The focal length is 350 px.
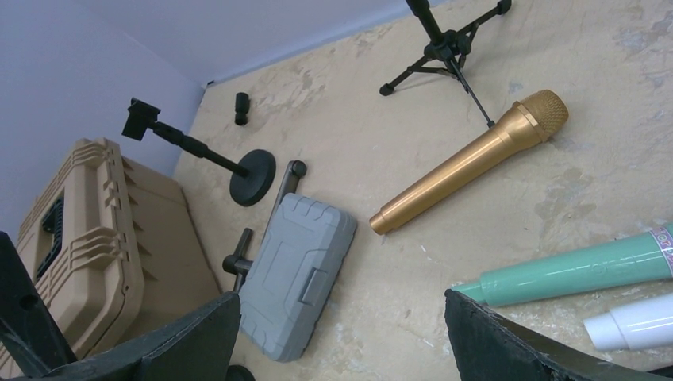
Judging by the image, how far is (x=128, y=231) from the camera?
0.42 meters

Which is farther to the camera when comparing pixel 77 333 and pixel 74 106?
pixel 74 106

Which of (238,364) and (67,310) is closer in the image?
(67,310)

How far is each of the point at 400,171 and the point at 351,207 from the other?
8.0cm

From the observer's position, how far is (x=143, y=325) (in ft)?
1.32

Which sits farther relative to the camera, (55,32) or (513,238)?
(55,32)

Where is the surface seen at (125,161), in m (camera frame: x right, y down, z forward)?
(-0.361, -0.056, 0.567)

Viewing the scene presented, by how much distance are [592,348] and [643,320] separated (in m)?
0.05

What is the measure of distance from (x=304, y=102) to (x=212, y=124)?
26.0cm

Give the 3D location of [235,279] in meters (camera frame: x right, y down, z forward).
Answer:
(-0.169, 0.131, 0.539)

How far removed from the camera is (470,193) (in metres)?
0.36

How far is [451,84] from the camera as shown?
16.05 inches

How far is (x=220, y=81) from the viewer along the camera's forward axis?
745 mm

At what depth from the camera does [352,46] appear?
523 mm

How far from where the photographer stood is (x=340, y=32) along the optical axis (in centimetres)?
54.9

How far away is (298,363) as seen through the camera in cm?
43.6

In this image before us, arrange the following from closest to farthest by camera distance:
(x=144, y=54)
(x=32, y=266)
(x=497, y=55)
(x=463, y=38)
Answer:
(x=463, y=38), (x=497, y=55), (x=32, y=266), (x=144, y=54)

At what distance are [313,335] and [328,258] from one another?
10.9 cm

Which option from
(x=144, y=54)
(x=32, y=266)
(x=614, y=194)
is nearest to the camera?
(x=614, y=194)

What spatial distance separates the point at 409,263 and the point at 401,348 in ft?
0.29

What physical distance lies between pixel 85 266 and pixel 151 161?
43.0 cm

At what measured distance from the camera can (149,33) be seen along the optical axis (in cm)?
75.1

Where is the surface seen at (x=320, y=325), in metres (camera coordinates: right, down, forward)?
(-0.028, 0.163, 0.430)
